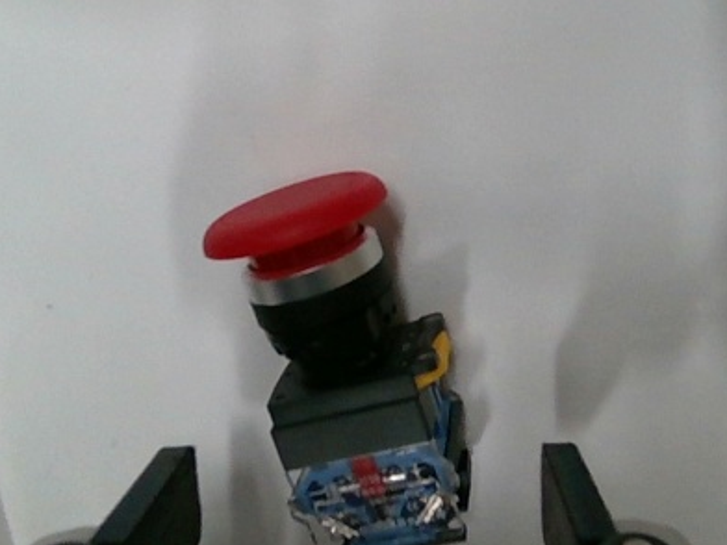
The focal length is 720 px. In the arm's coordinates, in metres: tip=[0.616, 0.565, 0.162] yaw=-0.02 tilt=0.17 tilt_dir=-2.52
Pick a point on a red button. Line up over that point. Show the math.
Red button: at (329, 317)
Spot straight below the gripper: (368, 470)
Offset right in the image ≈ -0.002 m
Offset up in the image ≈ 0.045 m
Image right, in the arm's axes = (cos(yaw), sin(yaw)) = (cos(-0.02), sin(-0.02)) = (1.000, -0.020)
Image up, in the arm's axes = (-sin(yaw), cos(yaw)) = (0.020, 1.000)
Move = offset right × image right + offset up × image up = -0.002 × (1.000, -0.020) + 0.045 × (0.020, 1.000) = (-0.001, 0.045) m
New position = tip + move = (0.616, 0.565) + (-0.001, 0.045) = (0.615, 0.610) m
Length of the move = √((-0.001)² + 0.045²) = 0.045 m
Lined up already (within 0.02 m)? 0.045 ≥ 0.02, so no
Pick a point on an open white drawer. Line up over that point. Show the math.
Open white drawer: at (598, 132)
Spot straight below the gripper: (368, 470)
Offset right in the image ≈ 0.049 m
Offset up in the image ≈ 0.076 m
Image right, in the arm's axes = (cos(yaw), sin(yaw)) = (cos(-0.02), sin(-0.02)) = (1.000, -0.020)
Image up, in the arm's axes = (-sin(yaw), cos(yaw)) = (0.020, 1.000)
Move = offset right × image right + offset up × image up = 0.049 × (1.000, -0.020) + 0.076 × (0.020, 1.000) = (0.051, 0.075) m
New position = tip + move = (0.616, 0.565) + (0.051, 0.075) = (0.667, 0.640) m
Length of the move = √(0.051² + 0.075²) = 0.091 m
Lined up already (within 0.02 m)? 0.091 ≥ 0.02, so no
